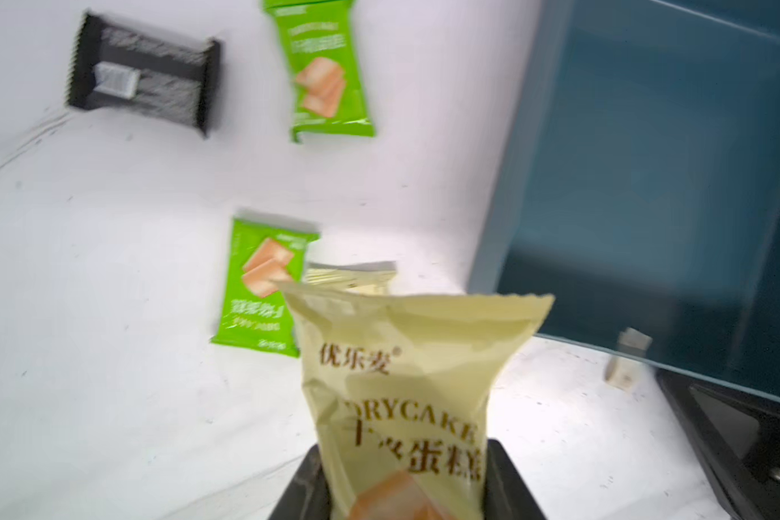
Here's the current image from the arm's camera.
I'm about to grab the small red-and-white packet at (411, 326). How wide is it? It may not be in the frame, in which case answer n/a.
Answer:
n/a
